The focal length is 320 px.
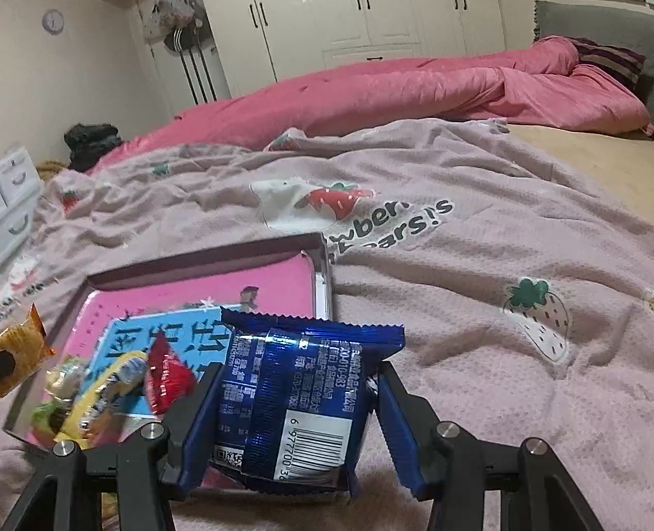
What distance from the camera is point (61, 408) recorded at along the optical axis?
0.558ft

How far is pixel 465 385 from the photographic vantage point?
0.180 m

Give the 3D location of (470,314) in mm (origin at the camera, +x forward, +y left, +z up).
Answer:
(212, -105, -34)

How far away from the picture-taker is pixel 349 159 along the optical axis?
1.425ft

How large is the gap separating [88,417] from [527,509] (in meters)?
0.241

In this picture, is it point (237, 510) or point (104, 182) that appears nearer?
point (237, 510)

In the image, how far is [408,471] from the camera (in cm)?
6.9

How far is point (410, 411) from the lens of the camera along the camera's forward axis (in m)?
0.085

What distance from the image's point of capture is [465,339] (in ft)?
0.662

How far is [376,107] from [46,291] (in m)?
0.713

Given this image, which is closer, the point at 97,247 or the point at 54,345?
the point at 54,345

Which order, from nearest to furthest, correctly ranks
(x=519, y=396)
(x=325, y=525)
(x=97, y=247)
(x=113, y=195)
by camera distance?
(x=325, y=525), (x=519, y=396), (x=97, y=247), (x=113, y=195)

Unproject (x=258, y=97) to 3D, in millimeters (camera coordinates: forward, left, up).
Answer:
(741, 170, 448)

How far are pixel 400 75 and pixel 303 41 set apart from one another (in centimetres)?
186.8

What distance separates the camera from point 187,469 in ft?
0.195

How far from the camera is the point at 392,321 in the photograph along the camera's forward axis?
230mm

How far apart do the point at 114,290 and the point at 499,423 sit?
40.1 centimetres

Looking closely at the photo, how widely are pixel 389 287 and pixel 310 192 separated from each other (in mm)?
163

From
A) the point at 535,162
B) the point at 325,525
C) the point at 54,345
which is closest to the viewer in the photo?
the point at 325,525

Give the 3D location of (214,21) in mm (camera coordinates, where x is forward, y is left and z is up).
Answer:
(1820, 823, 1948)

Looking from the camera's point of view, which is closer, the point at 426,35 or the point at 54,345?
the point at 54,345

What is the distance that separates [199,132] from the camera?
0.630 metres

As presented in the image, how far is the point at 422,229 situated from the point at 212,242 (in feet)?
0.808
